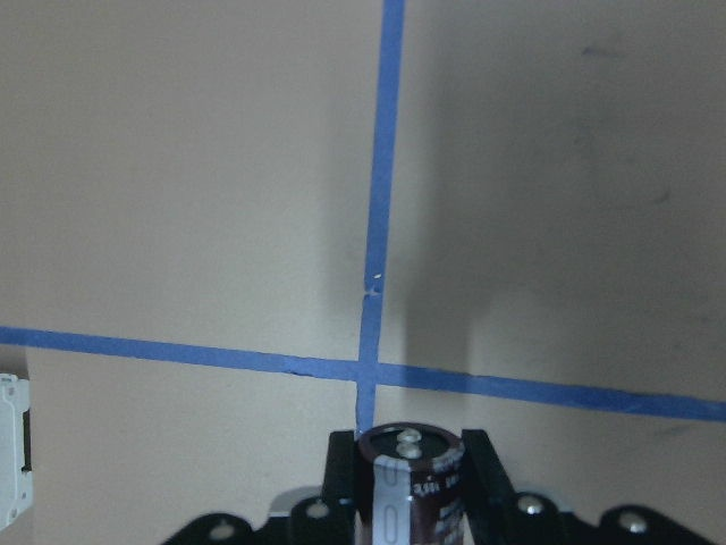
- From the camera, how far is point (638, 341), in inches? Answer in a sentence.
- The range from the camera to point (638, 341) is 9.7 inches.
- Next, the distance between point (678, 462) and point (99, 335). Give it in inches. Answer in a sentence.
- In the real scene, point (678, 462) and point (99, 335) are separated by 11.8 inches, point to point.
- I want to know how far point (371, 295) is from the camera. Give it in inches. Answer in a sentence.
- The depth of point (371, 295) is 10.2 inches.
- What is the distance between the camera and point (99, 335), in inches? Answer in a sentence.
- As far as I can tell, point (99, 335) is 11.0 inches from the camera.
